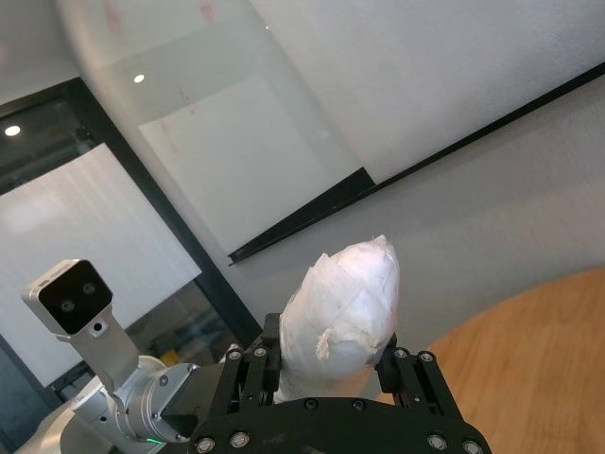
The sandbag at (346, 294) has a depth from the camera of 133 mm.
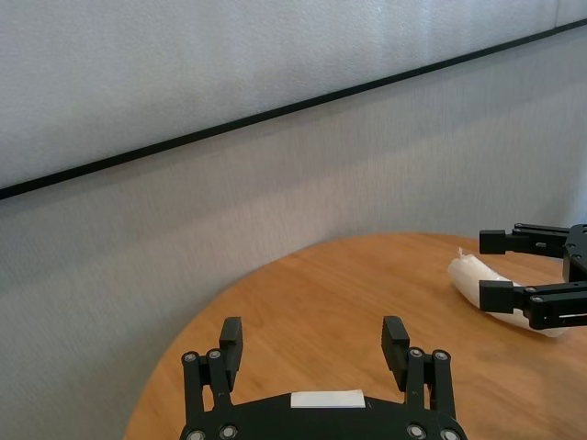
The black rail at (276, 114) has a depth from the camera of 494 mm.
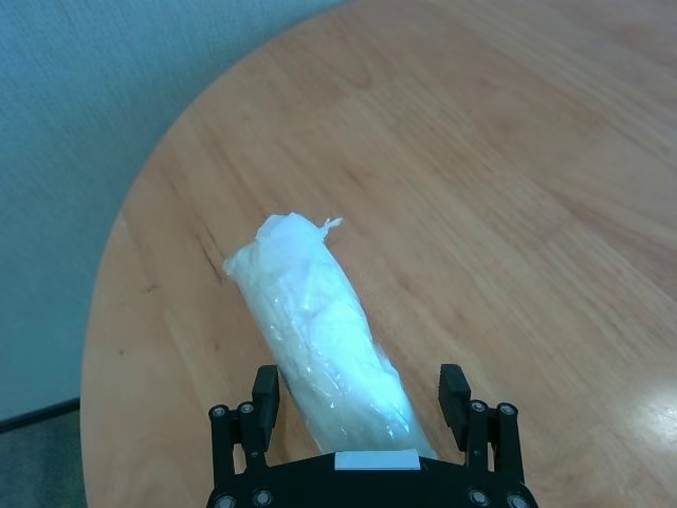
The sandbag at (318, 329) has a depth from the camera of 167 mm.
